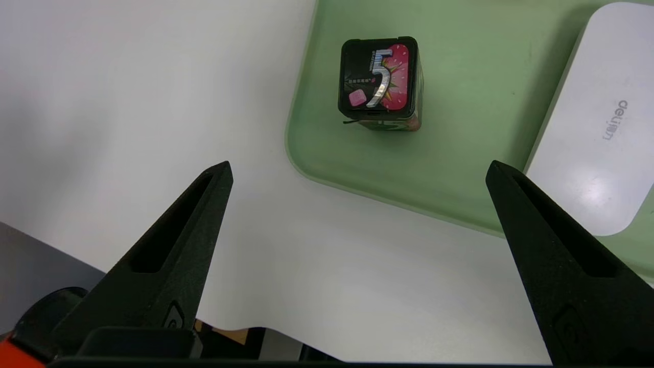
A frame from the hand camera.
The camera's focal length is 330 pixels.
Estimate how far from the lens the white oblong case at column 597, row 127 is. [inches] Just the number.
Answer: 7.3
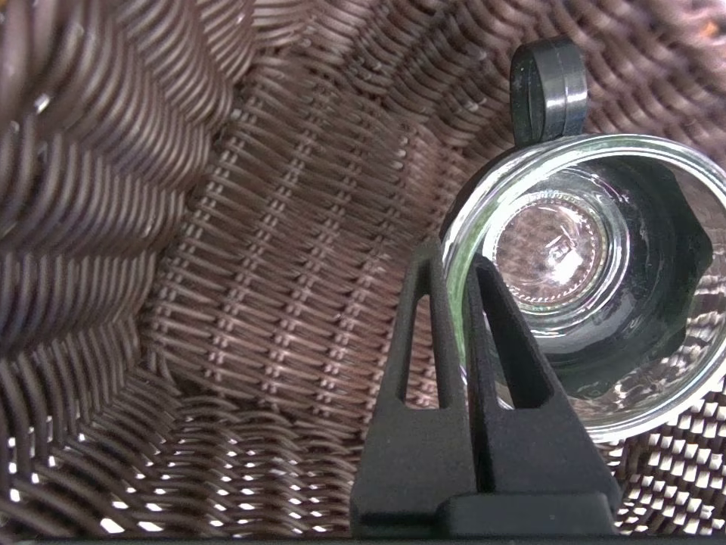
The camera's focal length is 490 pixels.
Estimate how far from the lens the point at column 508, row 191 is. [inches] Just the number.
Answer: 5.8
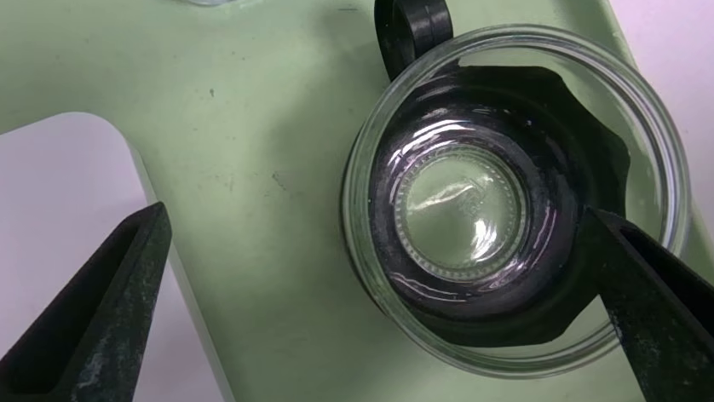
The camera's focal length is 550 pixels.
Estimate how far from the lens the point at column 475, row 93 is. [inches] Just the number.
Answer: 5.8
